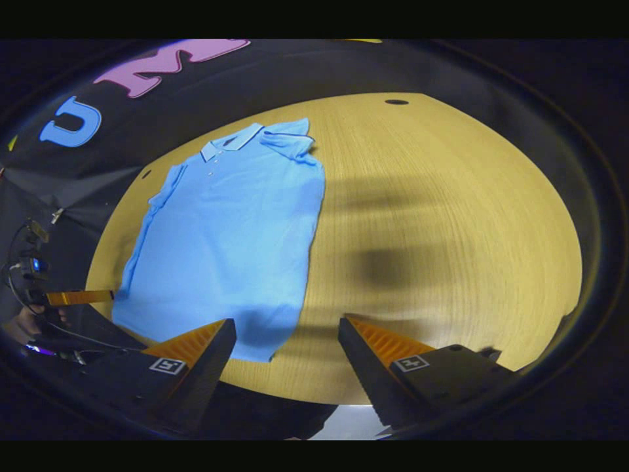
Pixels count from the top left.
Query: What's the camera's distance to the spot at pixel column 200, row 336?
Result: About 0.100m from the camera.
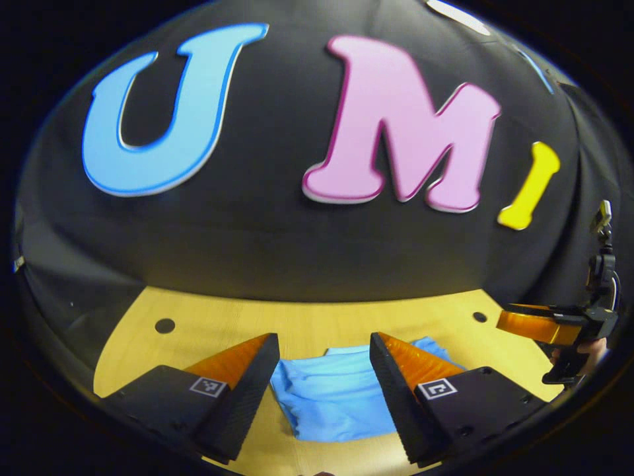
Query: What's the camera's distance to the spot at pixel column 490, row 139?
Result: About 0.236m from the camera.
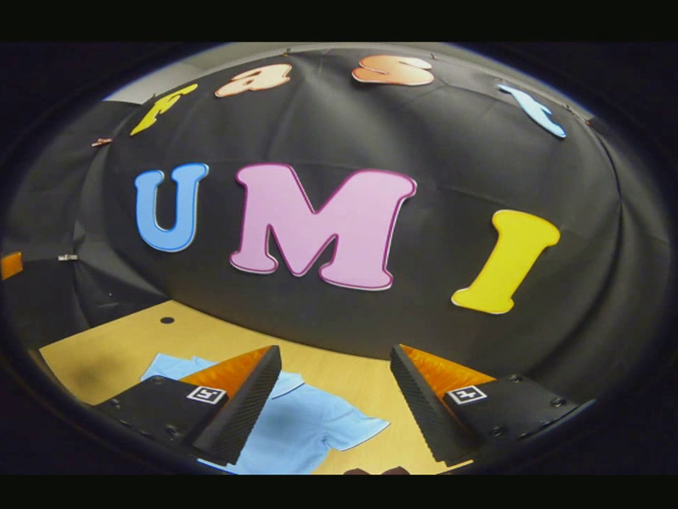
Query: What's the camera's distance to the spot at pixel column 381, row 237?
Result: About 0.441m from the camera.
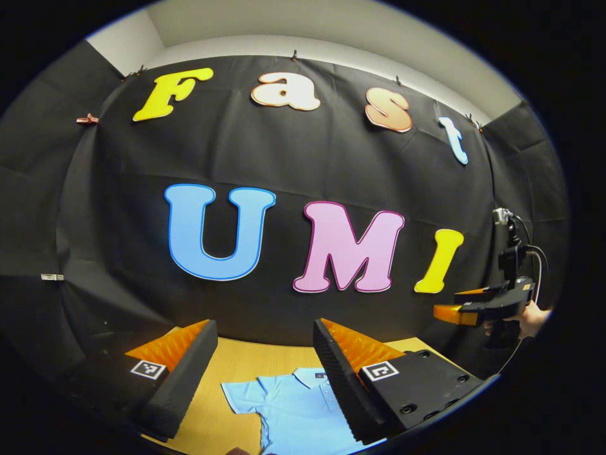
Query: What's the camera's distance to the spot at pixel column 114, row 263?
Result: About 0.481m from the camera.
